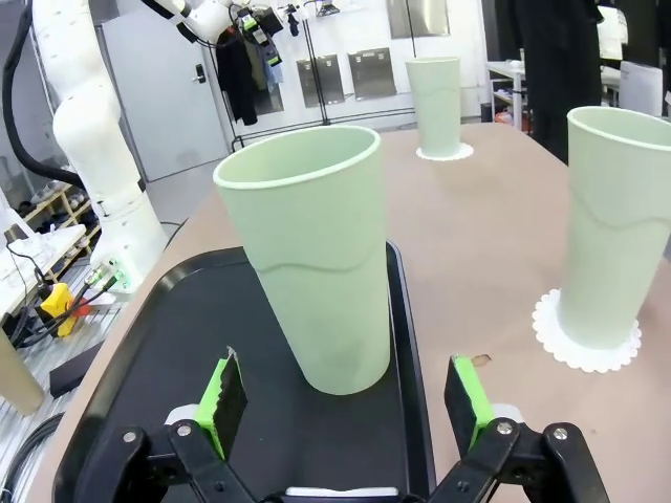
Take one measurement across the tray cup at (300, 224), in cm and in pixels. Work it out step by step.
Physical size ≈ 16.4 cm
Opposite edges: (295, 132), (311, 384)
Apparent size = sqrt((311 - 295)^2 + (384 - 132)^2) = 253 px
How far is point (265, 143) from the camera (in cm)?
21.5
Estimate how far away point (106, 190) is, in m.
0.57
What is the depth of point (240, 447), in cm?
21.8
